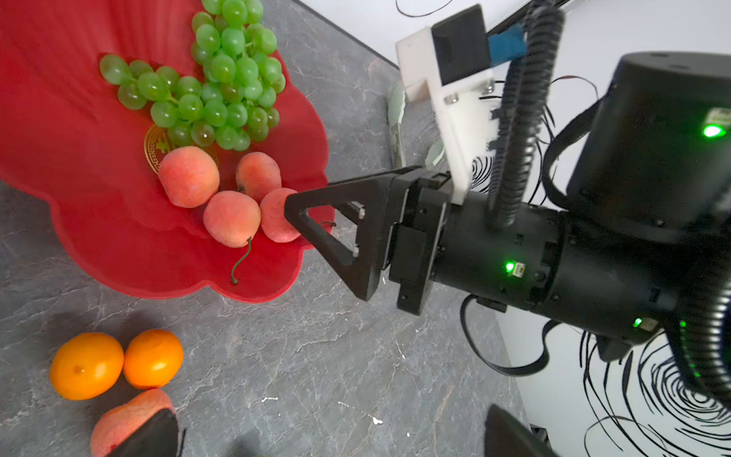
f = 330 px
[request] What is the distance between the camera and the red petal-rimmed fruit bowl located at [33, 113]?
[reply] Approx. 17.1 centimetres
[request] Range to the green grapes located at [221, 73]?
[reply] Approx. 24.2 centimetres
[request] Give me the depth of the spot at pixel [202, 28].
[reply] Approx. 24.4 centimetres
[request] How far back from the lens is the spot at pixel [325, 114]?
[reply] Approx. 43.7 centimetres
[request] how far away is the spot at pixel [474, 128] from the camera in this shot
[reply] Approx. 19.5 centimetres
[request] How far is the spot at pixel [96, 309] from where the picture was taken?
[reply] Approx. 18.6 centimetres
